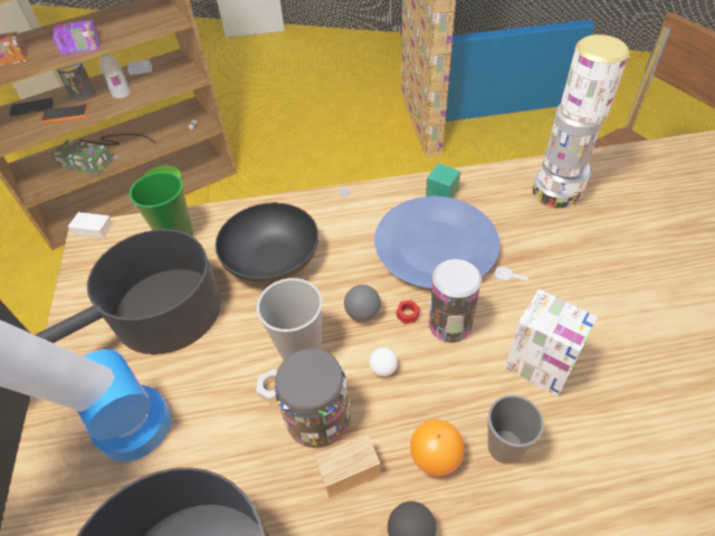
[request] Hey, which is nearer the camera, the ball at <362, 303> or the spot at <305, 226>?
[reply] the ball at <362, 303>
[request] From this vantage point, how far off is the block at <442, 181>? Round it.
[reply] 98 cm
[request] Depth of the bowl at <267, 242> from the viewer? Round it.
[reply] 97 cm
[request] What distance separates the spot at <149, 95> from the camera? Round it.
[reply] 209 cm
